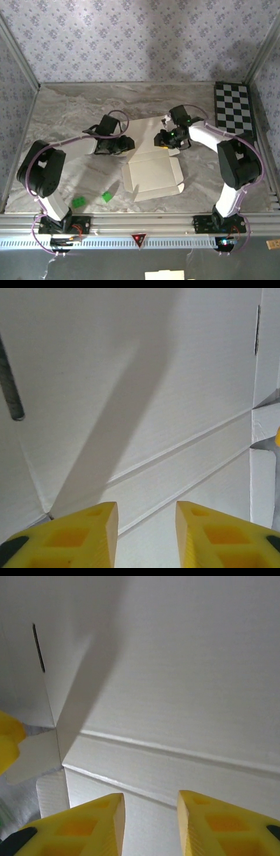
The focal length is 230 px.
Operator: In this photo, does the cardboard seen at (206, 680) lie less than 0.2 metres from the point the shot was taken from? (yes/no)
Robot: yes
Operator: how much further back is the surface at (32, 775) compared to the surface at (193, 714)
No need to be exact.
Robot: 0.07 metres
Operator: The surface at (244, 770) vs the surface at (123, 642), which is nearer the lens?
Robot: the surface at (244, 770)
Operator: how far apart the cardboard seen at (206, 680) and the surface at (123, 642)
No need to be exact.
Robot: 0.06 metres
Operator: is the surface at (40, 682) nearer to camera compared to the surface at (124, 735)
(yes/no)
Robot: no
Operator: Along the viewing direction, how far away is the surface at (84, 615)? No need to be exact.
Robot: 0.16 metres
Operator: What is the direct line distance between the surface at (124, 735) and the surface at (84, 615)? No need to be exact.
Robot: 0.09 metres
